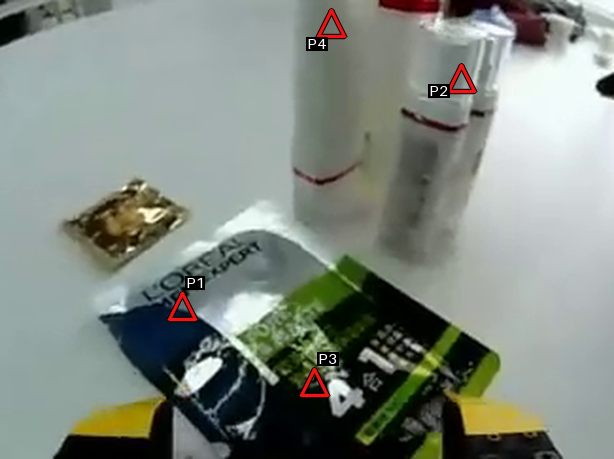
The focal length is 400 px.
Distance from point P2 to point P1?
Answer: That's roughly 15.9 centimeters.
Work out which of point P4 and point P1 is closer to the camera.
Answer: Point P4 sits closer.
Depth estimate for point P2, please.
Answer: The depth is 14.6 centimeters.
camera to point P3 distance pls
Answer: 15.2 centimeters from the camera.
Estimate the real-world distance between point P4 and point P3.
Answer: Approximately 14.8 centimeters.
